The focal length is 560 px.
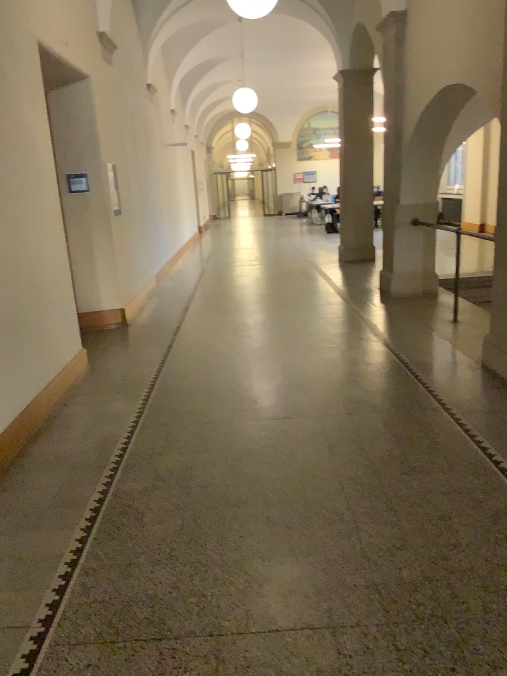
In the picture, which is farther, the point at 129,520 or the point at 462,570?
the point at 129,520

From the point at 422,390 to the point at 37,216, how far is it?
3.01 metres

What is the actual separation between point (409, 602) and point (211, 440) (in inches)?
65.5

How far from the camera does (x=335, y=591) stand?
213 cm

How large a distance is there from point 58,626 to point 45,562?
1.35 ft

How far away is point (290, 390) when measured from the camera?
4195mm

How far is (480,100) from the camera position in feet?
15.0

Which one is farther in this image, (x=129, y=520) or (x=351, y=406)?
(x=351, y=406)

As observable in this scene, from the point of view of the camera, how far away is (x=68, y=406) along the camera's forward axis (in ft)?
13.5

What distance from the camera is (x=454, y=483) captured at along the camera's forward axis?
2816 mm

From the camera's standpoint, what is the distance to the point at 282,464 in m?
3.12

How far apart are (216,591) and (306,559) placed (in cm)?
40

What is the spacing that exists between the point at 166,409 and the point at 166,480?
101cm

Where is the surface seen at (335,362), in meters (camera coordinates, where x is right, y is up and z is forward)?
(0.70, -0.26, 4.75)

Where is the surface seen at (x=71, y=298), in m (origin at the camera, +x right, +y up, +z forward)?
(-1.59, 0.28, 4.91)

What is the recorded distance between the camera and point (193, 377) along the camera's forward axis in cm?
459

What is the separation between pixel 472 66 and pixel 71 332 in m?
3.97

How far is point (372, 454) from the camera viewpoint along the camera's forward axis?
10.4 feet

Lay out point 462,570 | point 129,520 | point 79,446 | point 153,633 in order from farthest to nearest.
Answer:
point 79,446 → point 129,520 → point 462,570 → point 153,633

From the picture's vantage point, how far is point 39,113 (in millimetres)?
4070

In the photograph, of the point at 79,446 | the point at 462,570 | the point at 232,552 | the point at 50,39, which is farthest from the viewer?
the point at 50,39

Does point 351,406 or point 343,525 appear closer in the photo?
point 343,525

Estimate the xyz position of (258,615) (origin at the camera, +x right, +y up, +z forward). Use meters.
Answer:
(0.02, -1.03, 2.03)
